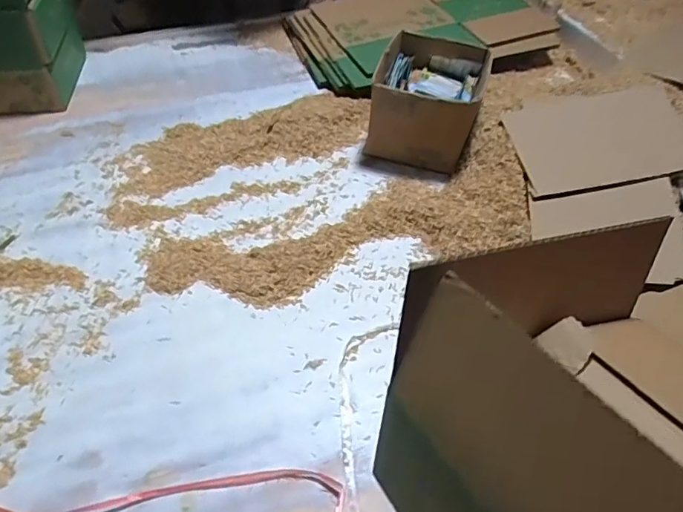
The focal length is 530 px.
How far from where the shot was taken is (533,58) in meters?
1.10

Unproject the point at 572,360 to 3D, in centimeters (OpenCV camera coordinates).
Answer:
(16.3, 7.4, 37.5)

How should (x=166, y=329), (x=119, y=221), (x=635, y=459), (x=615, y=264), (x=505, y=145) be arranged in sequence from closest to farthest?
(x=635, y=459)
(x=615, y=264)
(x=166, y=329)
(x=119, y=221)
(x=505, y=145)

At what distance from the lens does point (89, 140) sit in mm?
850

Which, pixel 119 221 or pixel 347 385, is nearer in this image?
pixel 347 385

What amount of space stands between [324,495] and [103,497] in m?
0.21

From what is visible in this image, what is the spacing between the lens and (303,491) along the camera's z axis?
0.51 m

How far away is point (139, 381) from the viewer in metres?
0.58

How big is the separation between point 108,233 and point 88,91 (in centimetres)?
35.8

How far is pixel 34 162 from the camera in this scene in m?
0.82

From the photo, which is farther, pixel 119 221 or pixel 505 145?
pixel 505 145

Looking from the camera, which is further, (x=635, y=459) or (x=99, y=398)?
(x=99, y=398)

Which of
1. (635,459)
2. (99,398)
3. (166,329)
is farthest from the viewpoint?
(166,329)

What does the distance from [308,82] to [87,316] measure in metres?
0.57

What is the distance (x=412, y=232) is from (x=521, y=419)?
0.49 m

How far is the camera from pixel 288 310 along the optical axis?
650mm

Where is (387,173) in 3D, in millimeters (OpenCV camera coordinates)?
(73, -130, 832)

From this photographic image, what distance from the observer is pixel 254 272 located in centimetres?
67.2

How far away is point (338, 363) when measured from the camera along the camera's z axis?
60.1cm

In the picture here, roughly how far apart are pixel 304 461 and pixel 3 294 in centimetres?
42.7

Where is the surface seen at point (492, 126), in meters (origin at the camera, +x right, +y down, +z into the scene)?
(0.244, -0.209, 0.856)

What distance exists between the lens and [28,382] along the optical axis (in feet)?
1.90

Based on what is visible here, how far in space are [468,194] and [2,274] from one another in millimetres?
634
